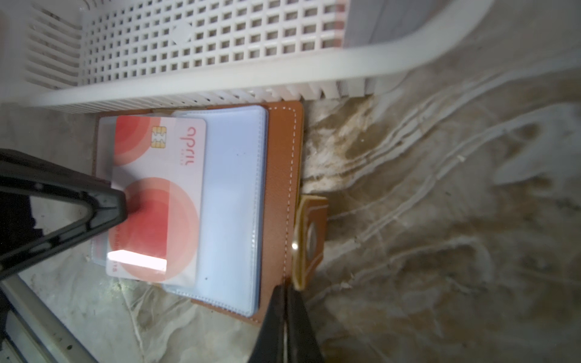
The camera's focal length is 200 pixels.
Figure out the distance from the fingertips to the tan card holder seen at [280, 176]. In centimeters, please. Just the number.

5.2

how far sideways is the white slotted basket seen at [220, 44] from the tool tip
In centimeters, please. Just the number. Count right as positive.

-3.5

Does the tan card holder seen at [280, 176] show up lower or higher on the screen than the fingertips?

Higher

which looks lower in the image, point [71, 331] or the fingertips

Point [71, 331]

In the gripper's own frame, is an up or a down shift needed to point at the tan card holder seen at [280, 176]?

up

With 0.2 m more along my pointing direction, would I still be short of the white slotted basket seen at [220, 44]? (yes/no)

No

